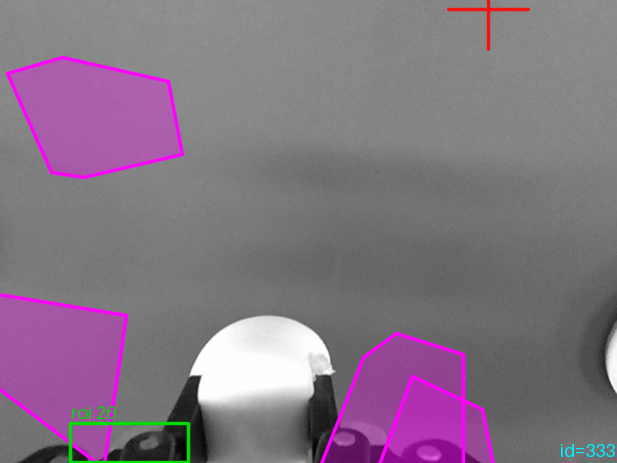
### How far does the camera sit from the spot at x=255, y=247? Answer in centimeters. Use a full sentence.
The z-distance from the camera to the spot at x=255, y=247 is 51.5 centimeters.

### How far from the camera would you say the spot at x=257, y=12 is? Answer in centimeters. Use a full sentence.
Seen from the camera, the spot at x=257, y=12 lies at a depth of 42.7 centimeters.

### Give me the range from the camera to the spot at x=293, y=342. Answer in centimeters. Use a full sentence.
The distance between the lens and the spot at x=293, y=342 is 15.9 centimeters.

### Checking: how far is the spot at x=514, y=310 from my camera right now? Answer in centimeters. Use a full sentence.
The camera is separated from the spot at x=514, y=310 by 57.2 centimeters.

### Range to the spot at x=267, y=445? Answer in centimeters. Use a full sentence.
Looking through the camera, the spot at x=267, y=445 is about 14.0 centimeters away.

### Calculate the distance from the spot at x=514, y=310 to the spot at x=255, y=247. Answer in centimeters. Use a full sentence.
The Euclidean distance from the spot at x=514, y=310 to the spot at x=255, y=247 measures 30.7 centimeters.

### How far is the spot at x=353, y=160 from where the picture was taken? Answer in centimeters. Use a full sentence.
Looking through the camera, the spot at x=353, y=160 is about 48.6 centimeters away.

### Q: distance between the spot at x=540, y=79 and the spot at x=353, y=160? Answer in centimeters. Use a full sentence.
Between the spot at x=540, y=79 and the spot at x=353, y=160, the distance is 19.0 centimeters.

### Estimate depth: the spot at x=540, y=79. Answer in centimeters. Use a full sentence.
The estimated depth of the spot at x=540, y=79 from the camera is 47.0 centimeters.

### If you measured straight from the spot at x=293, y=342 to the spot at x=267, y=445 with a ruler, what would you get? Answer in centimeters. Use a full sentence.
From the spot at x=293, y=342 to the spot at x=267, y=445 it is 3.3 centimeters.

